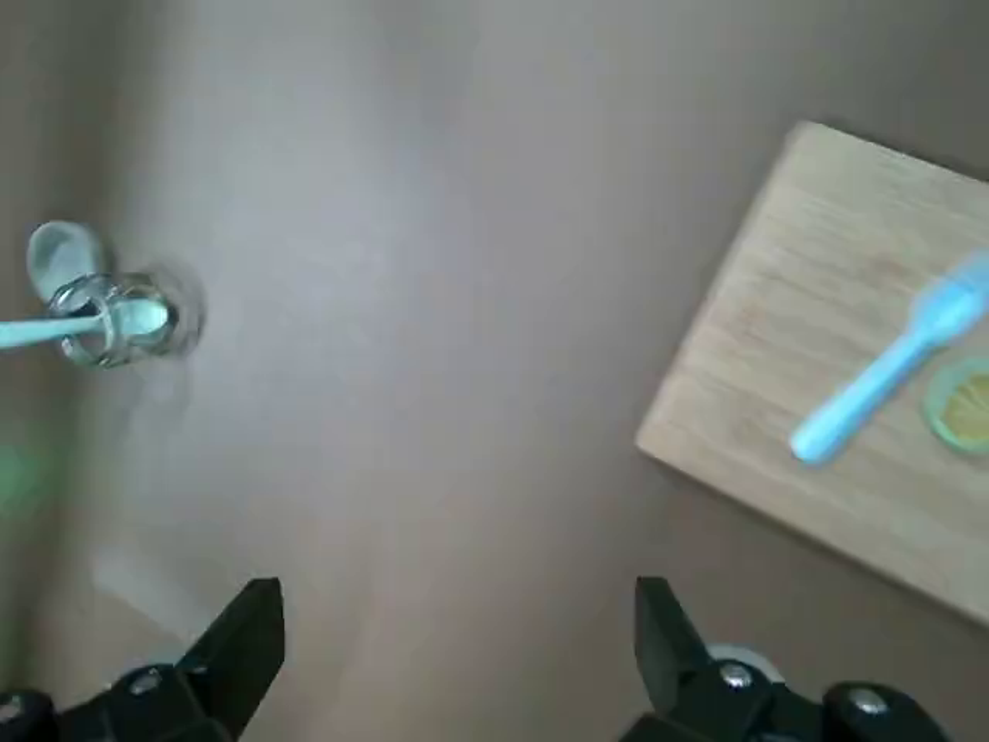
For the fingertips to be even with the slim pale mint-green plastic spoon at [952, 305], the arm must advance 205 mm.
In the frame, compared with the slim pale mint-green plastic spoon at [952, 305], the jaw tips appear lower.
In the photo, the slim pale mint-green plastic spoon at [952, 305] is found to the right of the gripper.
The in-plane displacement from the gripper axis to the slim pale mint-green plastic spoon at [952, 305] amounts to 277 mm right and 72 mm up.
